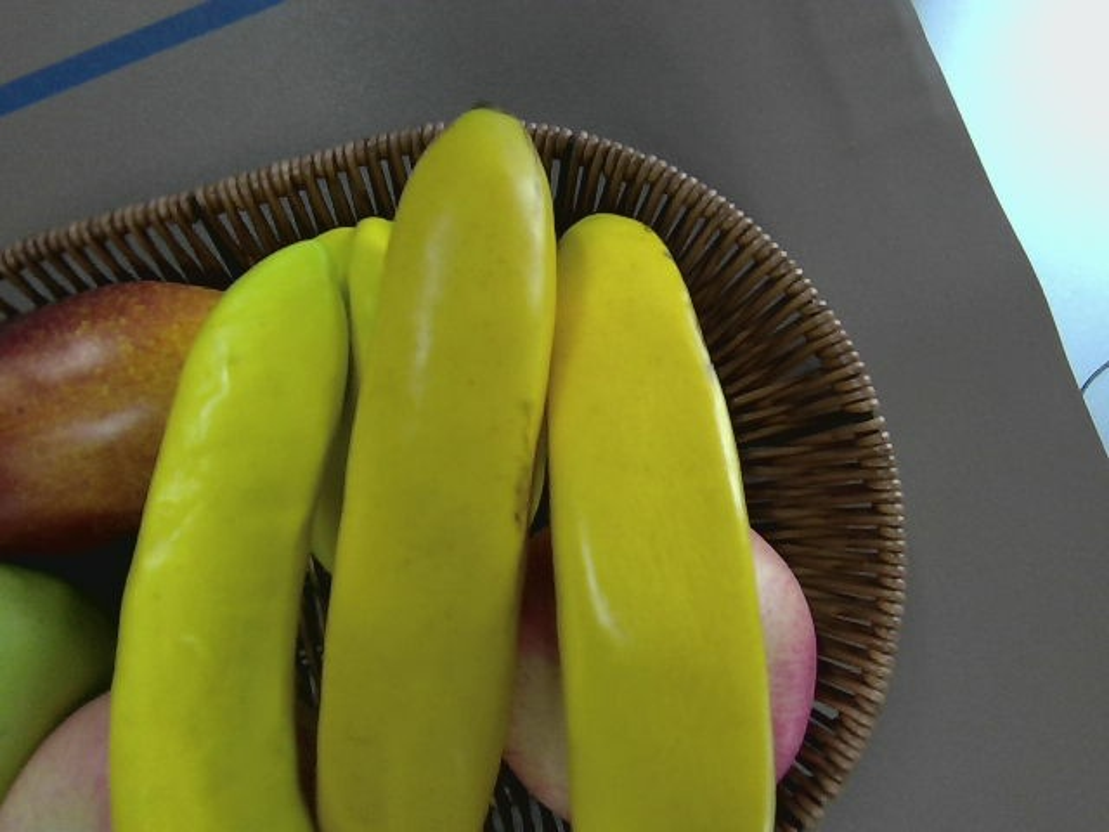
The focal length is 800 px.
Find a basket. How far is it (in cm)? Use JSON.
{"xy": [822, 486], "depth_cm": 22.9}
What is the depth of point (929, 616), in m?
0.256
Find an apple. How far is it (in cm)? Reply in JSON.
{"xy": [90, 363], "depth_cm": 19.9}
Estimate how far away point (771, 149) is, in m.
0.262
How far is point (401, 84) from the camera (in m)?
0.265
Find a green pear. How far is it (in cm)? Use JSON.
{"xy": [56, 633], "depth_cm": 20.6}
